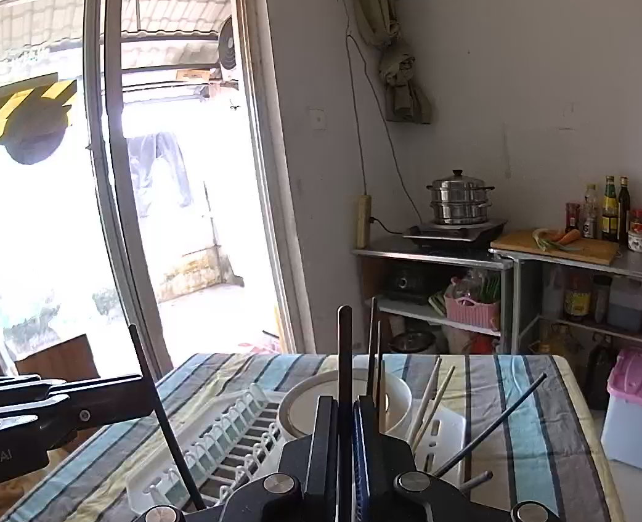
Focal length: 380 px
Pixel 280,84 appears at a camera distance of 142 cm.
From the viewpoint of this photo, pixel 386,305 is 171 cm away.
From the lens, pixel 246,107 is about 152 cm away.
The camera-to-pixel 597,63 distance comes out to 109 cm.
